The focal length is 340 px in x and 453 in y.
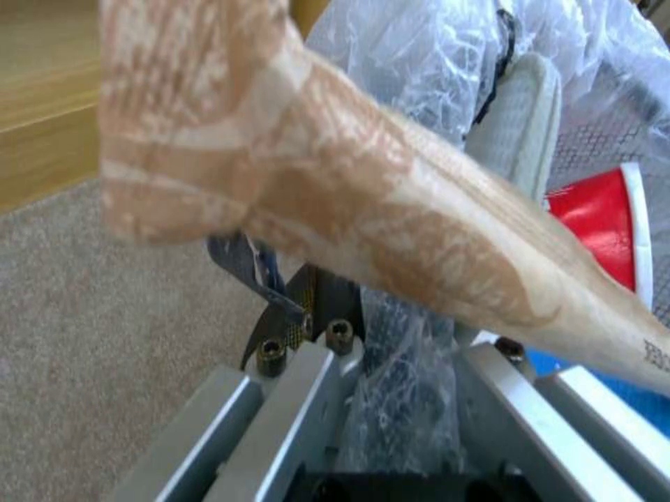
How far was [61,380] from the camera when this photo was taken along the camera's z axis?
0.363m

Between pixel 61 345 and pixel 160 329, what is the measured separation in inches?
3.98

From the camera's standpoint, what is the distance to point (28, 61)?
1.400ft

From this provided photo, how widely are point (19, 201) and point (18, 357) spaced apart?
16.1 cm

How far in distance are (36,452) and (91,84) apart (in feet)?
1.085

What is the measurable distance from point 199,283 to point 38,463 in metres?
0.210

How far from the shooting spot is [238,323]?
0.451 metres

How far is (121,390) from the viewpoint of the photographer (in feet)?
1.233

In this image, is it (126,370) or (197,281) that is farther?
(197,281)

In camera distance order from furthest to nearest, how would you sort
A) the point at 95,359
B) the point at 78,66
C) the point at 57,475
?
the point at 78,66 > the point at 95,359 > the point at 57,475

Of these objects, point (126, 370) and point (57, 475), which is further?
point (126, 370)

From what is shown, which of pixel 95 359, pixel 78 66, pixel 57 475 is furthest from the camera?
pixel 78 66

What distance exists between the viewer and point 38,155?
412 millimetres

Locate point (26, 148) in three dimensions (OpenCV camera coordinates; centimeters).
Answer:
(-36.2, -9.4, 39.8)

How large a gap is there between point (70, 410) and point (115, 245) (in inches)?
6.36

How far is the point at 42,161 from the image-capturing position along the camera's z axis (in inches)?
16.53

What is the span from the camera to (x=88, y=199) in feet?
1.522

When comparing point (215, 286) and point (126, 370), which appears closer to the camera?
point (126, 370)

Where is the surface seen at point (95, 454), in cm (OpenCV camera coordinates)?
(-24.3, 15.4, 34.5)

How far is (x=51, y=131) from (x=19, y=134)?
0.097 ft

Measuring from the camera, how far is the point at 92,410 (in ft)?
1.179

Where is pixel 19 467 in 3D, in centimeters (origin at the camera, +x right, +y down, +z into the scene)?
(-29.9, 15.4, 32.3)

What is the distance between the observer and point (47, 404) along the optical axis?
35.0cm
